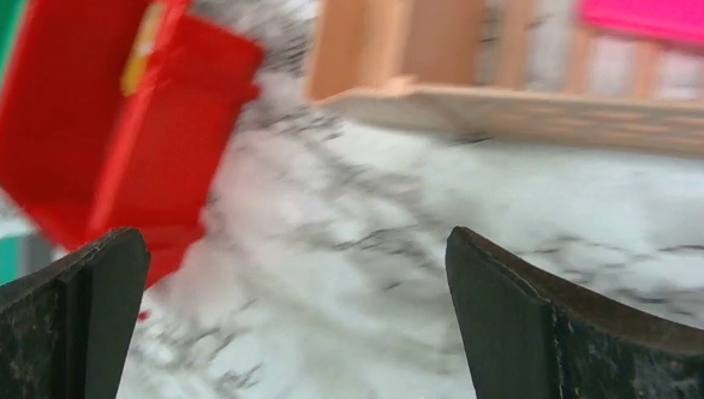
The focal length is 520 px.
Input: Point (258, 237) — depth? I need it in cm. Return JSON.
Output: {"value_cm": 29.0}
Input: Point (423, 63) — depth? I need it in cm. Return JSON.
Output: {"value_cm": 18.9}
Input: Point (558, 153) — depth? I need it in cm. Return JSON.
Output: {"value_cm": 22.1}
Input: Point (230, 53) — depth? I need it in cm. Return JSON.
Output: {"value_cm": 26.2}
